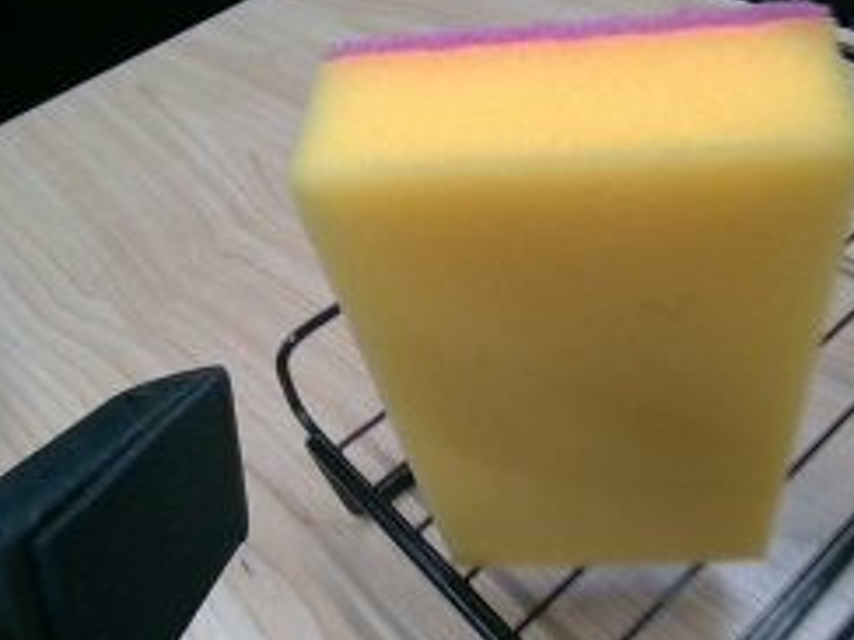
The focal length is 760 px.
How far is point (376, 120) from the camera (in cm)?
9.6
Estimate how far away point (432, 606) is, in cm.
20.7
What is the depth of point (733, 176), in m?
0.088
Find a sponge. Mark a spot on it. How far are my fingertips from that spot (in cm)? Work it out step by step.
Where the fingertips would meet: pixel (601, 414), depth ≈ 11.2 cm
Sponge: pixel (589, 285), depth ≈ 10.3 cm
Forward = object depth - fingertip depth = 10.3 - 11.2 = -0.9 cm
Right of the fingertips ≈ -0.2 cm
Down from the fingertips ≈ -1.8 cm
Total distance = √(forward² + right² + down²) = √((-0.9)² + (-0.2)² + (-1.8)²) = 2.0 cm
